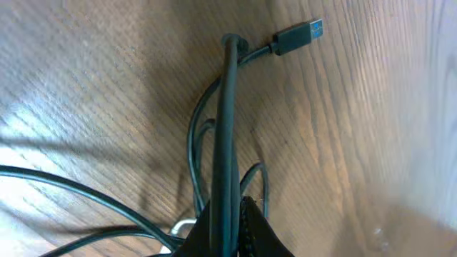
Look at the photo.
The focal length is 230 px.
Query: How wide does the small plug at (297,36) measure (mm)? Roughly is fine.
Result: About 15mm across.
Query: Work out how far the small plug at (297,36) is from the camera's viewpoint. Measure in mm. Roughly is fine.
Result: Somewhere near 166mm.
